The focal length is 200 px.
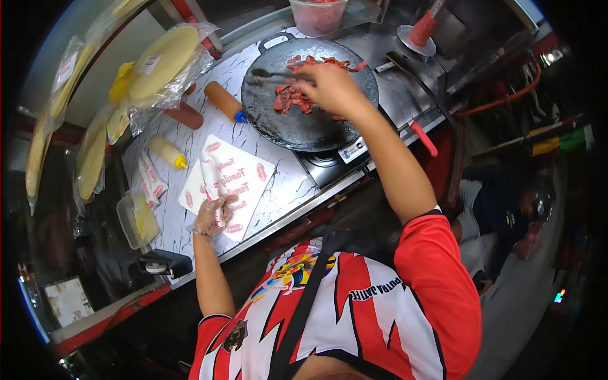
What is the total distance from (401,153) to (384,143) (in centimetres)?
3.4

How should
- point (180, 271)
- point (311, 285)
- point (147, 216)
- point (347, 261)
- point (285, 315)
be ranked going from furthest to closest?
point (147, 216), point (180, 271), point (347, 261), point (311, 285), point (285, 315)

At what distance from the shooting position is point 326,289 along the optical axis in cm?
28.6

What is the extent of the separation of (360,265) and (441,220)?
0.17 meters

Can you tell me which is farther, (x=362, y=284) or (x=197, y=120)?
(x=197, y=120)

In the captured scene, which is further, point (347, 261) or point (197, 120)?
point (197, 120)

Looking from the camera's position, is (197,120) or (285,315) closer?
(285,315)

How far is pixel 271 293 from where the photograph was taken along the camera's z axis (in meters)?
0.32

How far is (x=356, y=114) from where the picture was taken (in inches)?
11.31

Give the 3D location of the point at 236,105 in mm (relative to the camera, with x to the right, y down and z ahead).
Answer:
(-195, -258, 510)

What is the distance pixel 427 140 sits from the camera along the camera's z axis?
1.644ft

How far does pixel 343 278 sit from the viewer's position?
0.30 metres

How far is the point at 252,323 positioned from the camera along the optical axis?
0.24 metres

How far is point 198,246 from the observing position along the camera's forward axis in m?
0.46

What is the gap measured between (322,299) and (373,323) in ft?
0.32

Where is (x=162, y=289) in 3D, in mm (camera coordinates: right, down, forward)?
(-528, 368, 524)

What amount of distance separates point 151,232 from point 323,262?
638 mm

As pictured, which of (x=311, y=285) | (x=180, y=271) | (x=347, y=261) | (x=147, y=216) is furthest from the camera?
(x=147, y=216)

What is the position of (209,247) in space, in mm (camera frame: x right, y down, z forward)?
(-253, 149, 475)

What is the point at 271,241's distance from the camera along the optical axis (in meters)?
1.04

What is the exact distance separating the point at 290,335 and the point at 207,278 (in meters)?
0.30

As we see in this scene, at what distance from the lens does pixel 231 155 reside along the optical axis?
557 millimetres

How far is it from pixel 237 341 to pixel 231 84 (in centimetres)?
70.9
